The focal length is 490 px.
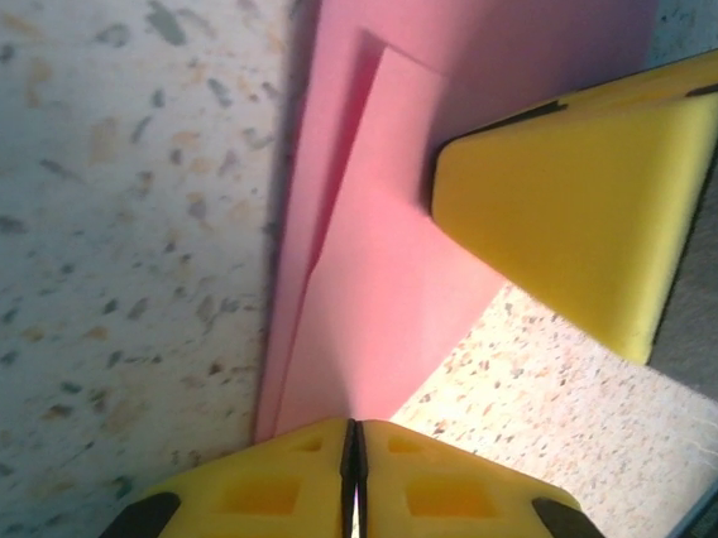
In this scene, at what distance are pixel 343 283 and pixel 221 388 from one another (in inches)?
1.00

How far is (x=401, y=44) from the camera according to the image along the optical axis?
75 millimetres

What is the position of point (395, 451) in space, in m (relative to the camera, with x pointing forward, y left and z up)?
(0.076, -0.006, -0.028)

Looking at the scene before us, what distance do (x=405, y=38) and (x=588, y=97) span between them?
3.3cm

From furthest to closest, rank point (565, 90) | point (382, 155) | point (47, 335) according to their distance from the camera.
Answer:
1. point (565, 90)
2. point (382, 155)
3. point (47, 335)

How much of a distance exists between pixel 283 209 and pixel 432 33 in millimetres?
38

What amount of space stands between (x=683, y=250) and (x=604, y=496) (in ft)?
0.610

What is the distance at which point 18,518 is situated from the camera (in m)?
0.061

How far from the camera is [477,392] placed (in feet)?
0.391

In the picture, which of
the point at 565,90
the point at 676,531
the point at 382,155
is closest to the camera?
the point at 382,155

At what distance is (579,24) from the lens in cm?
10.1

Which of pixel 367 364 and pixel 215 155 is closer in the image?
pixel 215 155

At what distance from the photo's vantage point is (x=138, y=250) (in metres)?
0.060

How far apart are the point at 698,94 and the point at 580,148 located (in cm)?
1.4

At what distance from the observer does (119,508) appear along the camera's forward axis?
0.069 meters

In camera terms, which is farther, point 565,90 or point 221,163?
point 565,90

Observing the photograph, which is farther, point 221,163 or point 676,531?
point 676,531

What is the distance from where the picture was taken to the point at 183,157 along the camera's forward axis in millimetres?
60

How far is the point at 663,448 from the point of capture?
0.793 ft

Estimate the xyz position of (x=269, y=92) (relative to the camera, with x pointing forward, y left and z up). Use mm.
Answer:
(65, 12, 23)

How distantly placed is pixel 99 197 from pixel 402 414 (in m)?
0.073

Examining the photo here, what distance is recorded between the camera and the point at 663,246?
0.061m

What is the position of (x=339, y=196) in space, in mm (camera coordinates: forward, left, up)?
(77, 3, 11)
